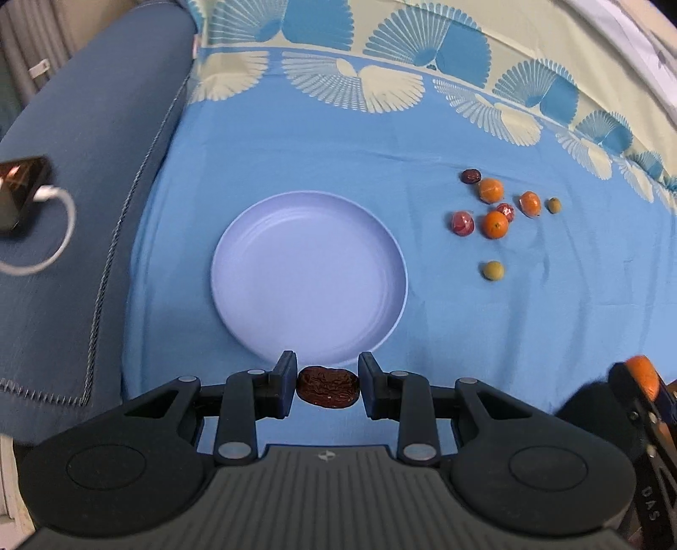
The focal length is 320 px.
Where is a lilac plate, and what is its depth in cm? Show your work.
Location: (309, 276)
Edge pixels: (211, 278), (407, 278)
Apparent size = 407 - 211 = 196 px
Real size ≈ 19.9 cm
Depth = focal length * real size / apparent size = 320 * 19.9 / 196 = 32.5 cm
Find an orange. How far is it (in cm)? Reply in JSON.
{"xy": [494, 224], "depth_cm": 37.4}
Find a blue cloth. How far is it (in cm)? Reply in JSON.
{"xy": [586, 296], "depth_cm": 37.4}
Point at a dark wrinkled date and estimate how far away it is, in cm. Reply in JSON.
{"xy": [330, 388], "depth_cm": 14.2}
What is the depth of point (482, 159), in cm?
45.4
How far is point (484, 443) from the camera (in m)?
0.06
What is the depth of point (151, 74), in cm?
30.0
